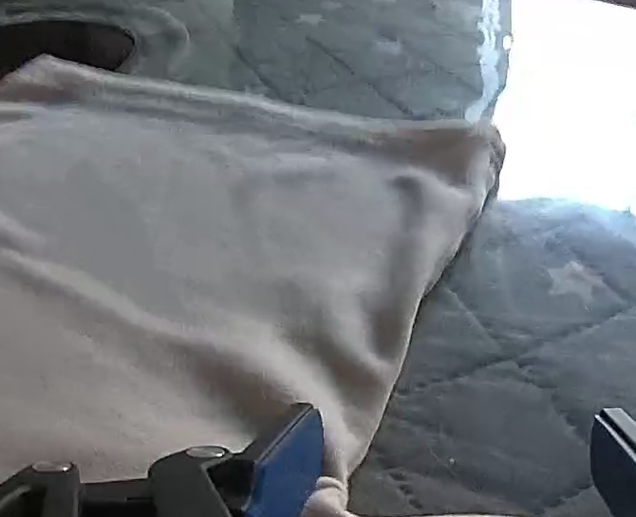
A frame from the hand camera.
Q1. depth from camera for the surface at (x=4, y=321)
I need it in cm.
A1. 22.1 cm

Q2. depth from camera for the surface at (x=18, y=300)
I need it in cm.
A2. 22.9 cm

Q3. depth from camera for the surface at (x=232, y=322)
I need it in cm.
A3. 21.9 cm

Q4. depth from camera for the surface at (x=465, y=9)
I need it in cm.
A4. 52.9 cm

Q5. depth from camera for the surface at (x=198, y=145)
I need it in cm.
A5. 31.7 cm

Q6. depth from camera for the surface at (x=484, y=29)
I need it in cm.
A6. 49.0 cm

